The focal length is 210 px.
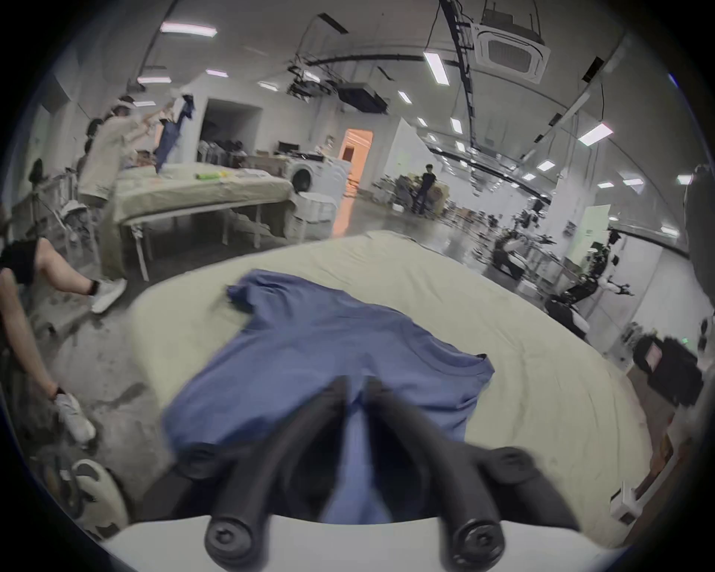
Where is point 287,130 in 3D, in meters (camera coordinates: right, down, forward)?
(-2.312, -5.172, 5.469)

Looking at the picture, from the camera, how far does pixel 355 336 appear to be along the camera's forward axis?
33.8 centimetres

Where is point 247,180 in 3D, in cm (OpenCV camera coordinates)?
(-68.4, -66.6, 109.3)

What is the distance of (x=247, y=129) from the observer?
4731 millimetres

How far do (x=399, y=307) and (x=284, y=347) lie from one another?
0.29 meters

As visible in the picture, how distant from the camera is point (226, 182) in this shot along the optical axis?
0.94m

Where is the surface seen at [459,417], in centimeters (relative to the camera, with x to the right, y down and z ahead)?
(14.8, 19.1, 24.8)

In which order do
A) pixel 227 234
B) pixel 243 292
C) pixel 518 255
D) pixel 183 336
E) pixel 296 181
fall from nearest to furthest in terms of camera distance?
1. pixel 183 336
2. pixel 243 292
3. pixel 227 234
4. pixel 296 181
5. pixel 518 255

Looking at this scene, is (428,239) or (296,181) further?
(428,239)

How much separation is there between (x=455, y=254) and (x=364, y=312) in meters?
3.49

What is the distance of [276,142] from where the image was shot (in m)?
5.46

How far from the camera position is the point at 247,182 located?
1.06 meters

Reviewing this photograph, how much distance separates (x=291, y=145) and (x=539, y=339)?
7600 millimetres

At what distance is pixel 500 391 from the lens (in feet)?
1.04

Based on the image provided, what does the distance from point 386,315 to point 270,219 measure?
1522mm

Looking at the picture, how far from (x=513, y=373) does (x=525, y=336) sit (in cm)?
26.2

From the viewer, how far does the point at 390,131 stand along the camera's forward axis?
570.6 cm

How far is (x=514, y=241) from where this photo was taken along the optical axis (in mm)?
3213

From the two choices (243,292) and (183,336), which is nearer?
(183,336)

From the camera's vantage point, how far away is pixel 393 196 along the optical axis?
596.7cm

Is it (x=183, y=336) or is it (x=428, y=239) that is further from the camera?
(x=428, y=239)

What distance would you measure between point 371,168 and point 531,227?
17.842ft

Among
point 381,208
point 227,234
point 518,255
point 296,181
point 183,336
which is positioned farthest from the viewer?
point 381,208
